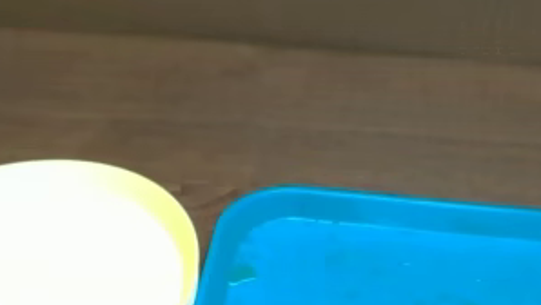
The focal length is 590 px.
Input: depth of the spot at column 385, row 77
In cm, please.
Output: 56.3
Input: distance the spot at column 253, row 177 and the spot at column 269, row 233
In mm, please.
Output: 63
